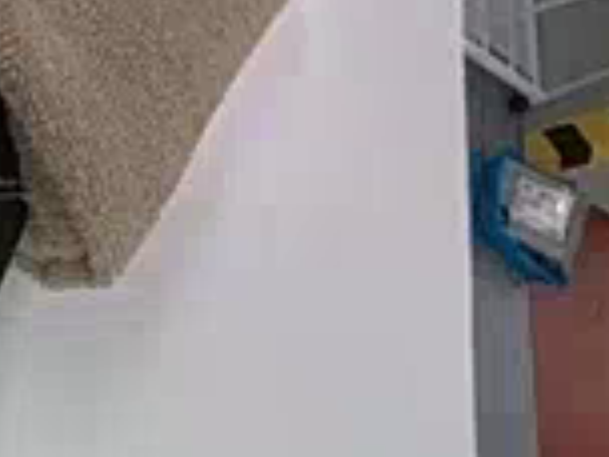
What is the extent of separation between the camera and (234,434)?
0.28 m

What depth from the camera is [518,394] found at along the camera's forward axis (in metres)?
2.01

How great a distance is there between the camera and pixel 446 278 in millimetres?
371

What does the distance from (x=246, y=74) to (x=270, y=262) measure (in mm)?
68

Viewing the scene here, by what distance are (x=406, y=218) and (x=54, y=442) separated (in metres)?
0.18

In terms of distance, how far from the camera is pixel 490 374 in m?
1.94

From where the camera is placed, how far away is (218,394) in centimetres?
27.3

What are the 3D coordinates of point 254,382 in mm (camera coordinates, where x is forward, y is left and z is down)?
(285, 16, 50)

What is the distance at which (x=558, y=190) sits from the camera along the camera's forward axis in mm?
1995

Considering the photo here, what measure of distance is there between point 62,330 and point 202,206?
0.214 ft

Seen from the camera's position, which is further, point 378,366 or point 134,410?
point 378,366

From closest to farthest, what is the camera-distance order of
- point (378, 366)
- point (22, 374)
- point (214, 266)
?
point (22, 374) → point (214, 266) → point (378, 366)

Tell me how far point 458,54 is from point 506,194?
157.9 centimetres

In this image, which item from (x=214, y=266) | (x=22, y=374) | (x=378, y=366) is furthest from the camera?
(x=378, y=366)

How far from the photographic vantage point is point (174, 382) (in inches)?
10.30

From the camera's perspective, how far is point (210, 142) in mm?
290

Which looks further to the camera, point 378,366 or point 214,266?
point 378,366

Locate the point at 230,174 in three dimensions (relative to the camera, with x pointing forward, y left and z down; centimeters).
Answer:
(29.3, 2.5, -1.8)

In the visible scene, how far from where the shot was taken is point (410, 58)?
38.4 cm

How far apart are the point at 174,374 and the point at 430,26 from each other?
0.713 feet

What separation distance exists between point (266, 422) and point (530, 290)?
1.94 m

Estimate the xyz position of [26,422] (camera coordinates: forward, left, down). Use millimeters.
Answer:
(226, 71, 49)
